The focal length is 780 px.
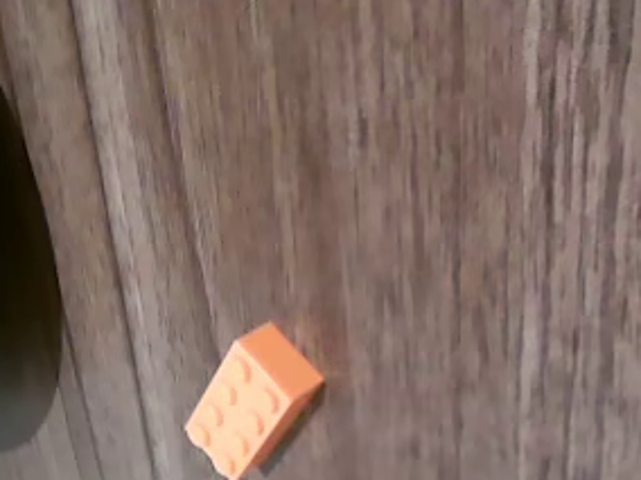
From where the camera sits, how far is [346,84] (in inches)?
5.34

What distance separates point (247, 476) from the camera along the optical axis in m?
0.187

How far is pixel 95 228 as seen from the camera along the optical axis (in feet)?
0.644

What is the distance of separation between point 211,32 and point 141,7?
0.76 inches

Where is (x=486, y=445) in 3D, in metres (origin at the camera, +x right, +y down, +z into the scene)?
(0.030, 0.037, 0.137)

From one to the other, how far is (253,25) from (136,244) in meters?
0.065

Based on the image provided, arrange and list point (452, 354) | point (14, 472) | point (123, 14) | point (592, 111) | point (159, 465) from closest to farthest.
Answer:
point (592, 111) < point (452, 354) < point (123, 14) < point (159, 465) < point (14, 472)

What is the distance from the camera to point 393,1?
12.6 cm

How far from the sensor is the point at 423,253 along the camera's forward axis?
0.135 meters

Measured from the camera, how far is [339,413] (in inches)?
6.28

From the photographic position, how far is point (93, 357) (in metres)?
0.216

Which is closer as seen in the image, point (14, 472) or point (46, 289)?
point (46, 289)

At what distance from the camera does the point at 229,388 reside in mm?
163

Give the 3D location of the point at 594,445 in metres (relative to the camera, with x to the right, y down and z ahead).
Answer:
(0.045, 0.033, 0.122)

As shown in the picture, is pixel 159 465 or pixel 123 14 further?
pixel 159 465

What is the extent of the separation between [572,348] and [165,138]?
0.095m

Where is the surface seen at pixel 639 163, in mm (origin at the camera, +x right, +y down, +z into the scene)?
(44, -11, 107)

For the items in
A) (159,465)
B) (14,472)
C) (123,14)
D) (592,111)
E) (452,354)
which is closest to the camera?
(592,111)

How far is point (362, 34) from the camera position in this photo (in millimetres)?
131

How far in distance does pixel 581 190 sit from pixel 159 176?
0.314ft

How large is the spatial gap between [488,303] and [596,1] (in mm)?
49

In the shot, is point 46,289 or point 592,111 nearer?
point 592,111

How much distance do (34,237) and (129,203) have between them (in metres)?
0.045
